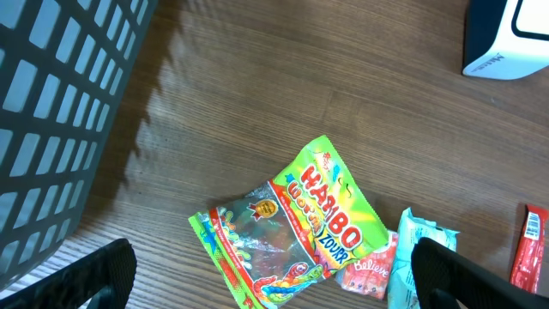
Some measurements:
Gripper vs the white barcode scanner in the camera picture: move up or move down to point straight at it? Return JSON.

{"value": "up"}

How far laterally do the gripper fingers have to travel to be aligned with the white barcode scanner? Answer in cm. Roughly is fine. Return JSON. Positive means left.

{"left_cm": -26}

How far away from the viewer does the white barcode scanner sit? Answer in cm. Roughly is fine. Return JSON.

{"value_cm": 31}

